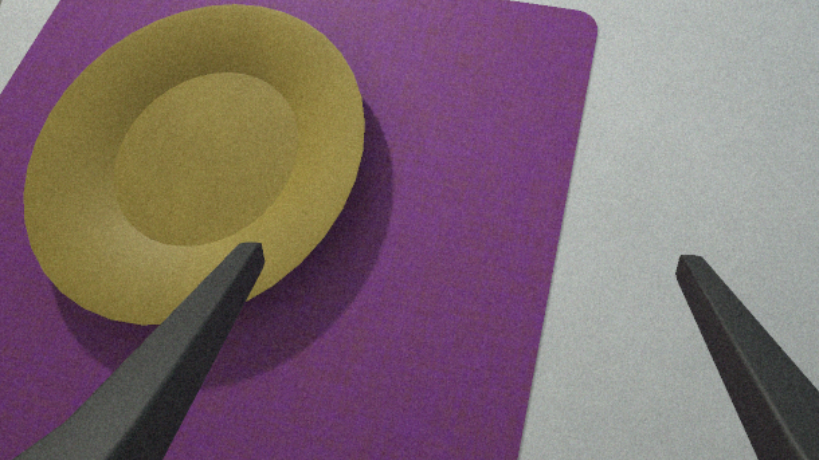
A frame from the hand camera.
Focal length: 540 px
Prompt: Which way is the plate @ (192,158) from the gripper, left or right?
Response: left

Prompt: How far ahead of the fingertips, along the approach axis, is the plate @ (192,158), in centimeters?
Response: 13.9

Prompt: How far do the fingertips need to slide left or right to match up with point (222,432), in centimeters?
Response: 10.7 left

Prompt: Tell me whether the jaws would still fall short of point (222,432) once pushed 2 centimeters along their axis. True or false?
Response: True.

